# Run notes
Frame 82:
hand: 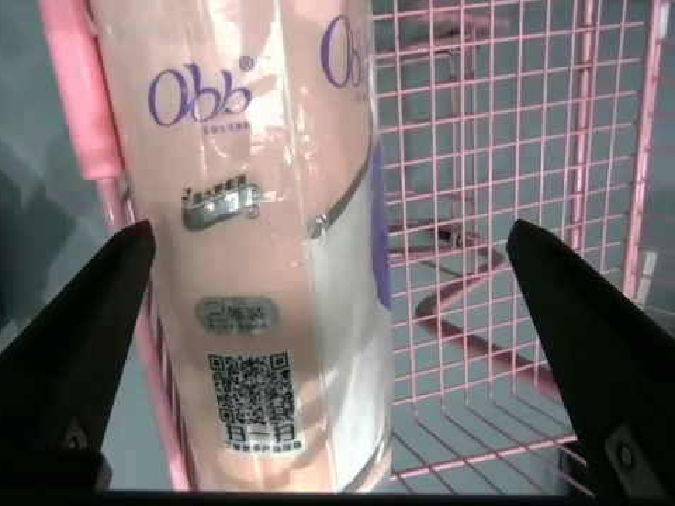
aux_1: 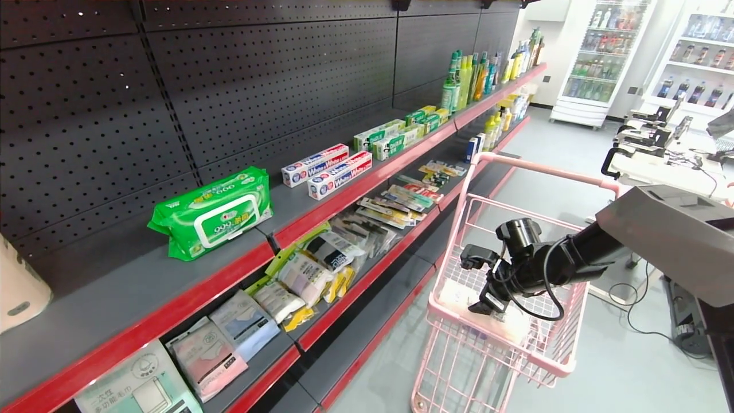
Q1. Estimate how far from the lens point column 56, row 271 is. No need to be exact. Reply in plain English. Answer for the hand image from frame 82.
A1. Approximately 780 millimetres.

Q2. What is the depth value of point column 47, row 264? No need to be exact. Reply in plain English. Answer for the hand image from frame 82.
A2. Close to 771 millimetres.

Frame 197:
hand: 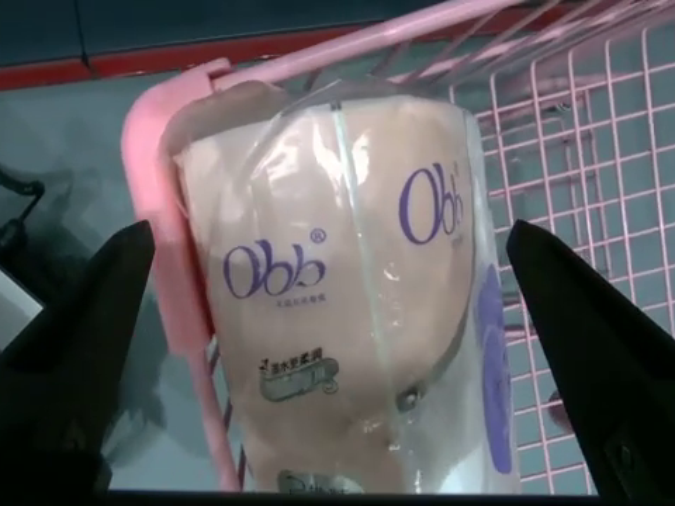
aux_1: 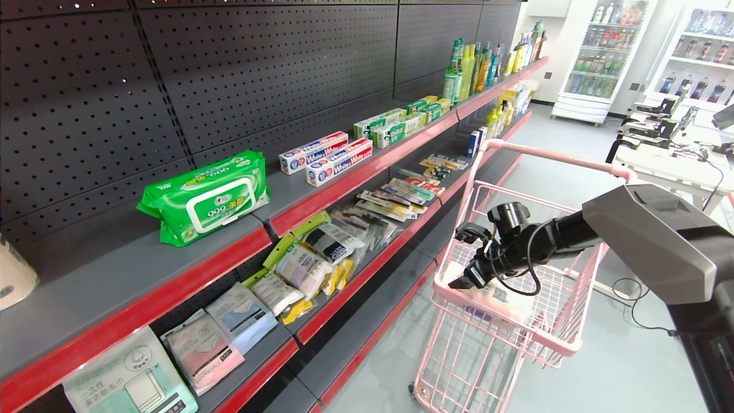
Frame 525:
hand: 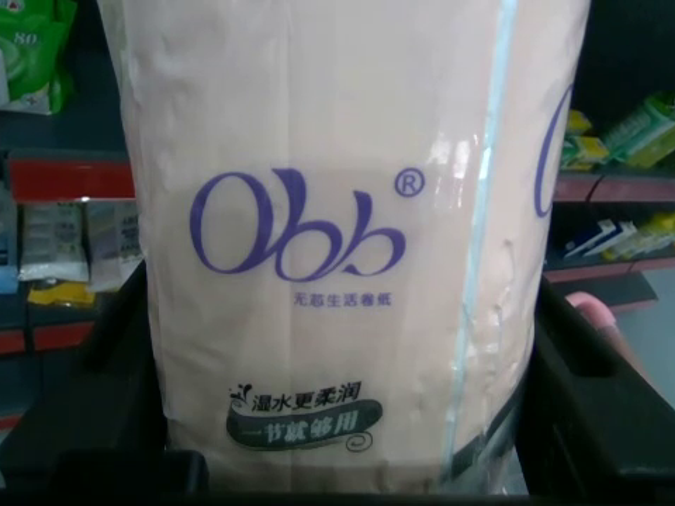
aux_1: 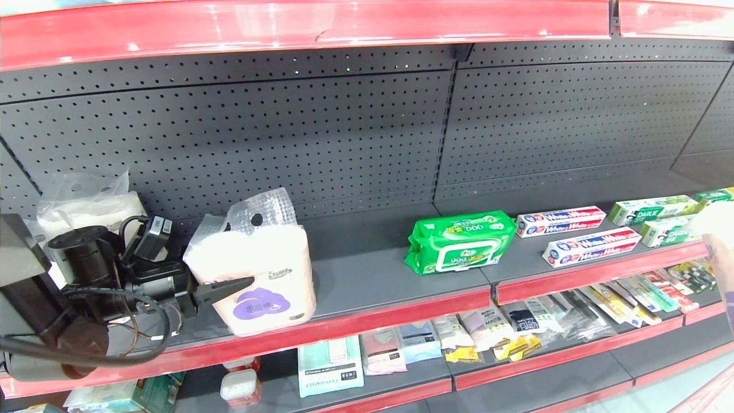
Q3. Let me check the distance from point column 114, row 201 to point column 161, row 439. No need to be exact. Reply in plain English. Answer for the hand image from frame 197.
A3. The distance is about 452 millimetres.

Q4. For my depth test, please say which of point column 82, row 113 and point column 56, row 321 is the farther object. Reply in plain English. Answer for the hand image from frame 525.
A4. Point column 56, row 321, it's more distant.

